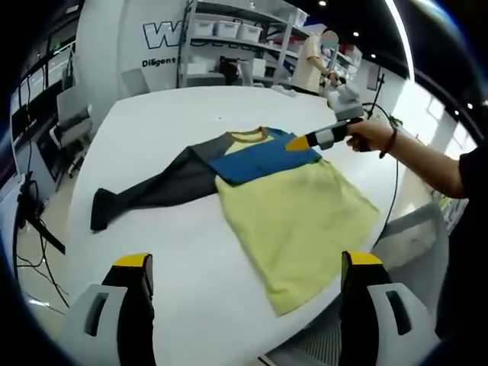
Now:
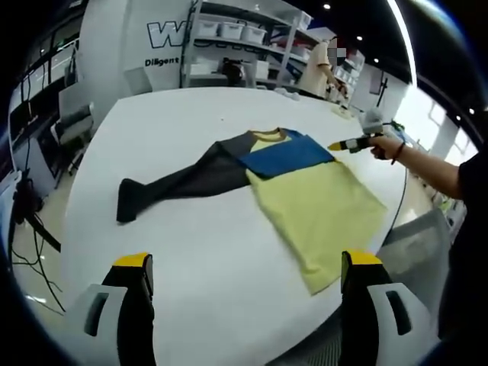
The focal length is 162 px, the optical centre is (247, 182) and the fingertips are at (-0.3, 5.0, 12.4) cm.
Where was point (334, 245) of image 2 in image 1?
[312, 258]
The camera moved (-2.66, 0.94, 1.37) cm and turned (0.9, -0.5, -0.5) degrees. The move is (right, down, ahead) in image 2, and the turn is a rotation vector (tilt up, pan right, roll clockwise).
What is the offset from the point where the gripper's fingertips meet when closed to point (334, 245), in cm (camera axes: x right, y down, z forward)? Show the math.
Match in image 1: (312, 258)
Lens distortion: too large to triangulate
Estimated depth: about 24.3 cm
Right of the camera: about 15.4 cm
Down from the camera: about 11.2 cm
From the fingertips = (right, down, depth) - fingertips = (15.4, 11.2, 24.3) - (-0.3, 5.0, 12.4) = (15.7, 6.2, 11.9) cm
Would the fingertips close on that exact spot? no
